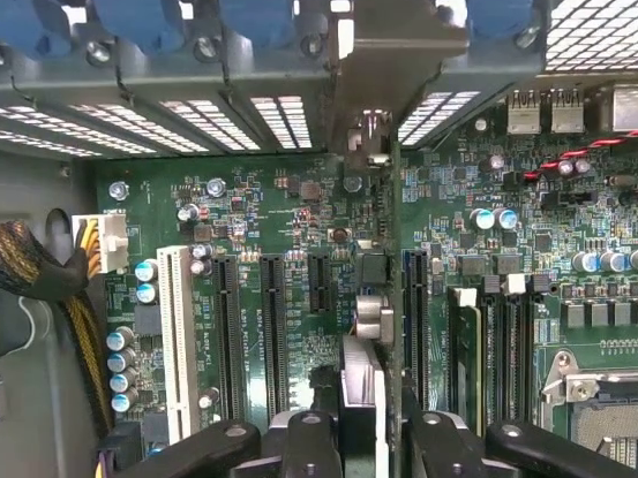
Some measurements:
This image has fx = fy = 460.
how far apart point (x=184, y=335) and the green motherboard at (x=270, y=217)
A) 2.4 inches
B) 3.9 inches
A
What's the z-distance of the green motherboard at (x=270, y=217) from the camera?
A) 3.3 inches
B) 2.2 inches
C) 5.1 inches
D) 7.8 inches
D
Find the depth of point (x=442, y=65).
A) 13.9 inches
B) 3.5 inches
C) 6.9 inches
B
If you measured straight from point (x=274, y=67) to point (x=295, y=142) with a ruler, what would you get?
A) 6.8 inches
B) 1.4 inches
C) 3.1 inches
C
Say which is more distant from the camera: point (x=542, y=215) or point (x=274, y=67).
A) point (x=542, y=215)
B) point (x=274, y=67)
A
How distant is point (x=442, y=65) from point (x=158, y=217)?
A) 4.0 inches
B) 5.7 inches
B
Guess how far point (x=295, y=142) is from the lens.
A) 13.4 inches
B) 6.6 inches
B
